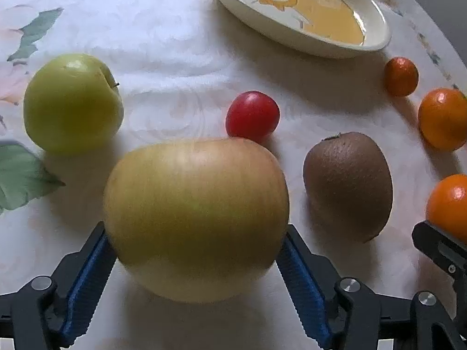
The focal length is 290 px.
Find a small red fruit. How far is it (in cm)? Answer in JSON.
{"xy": [254, 113], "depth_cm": 15.7}
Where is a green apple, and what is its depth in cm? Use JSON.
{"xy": [73, 109], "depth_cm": 12.1}
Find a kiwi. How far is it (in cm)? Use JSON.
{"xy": [347, 178], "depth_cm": 13.1}
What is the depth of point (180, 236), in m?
0.078
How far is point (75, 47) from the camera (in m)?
0.193
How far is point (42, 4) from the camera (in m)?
0.216
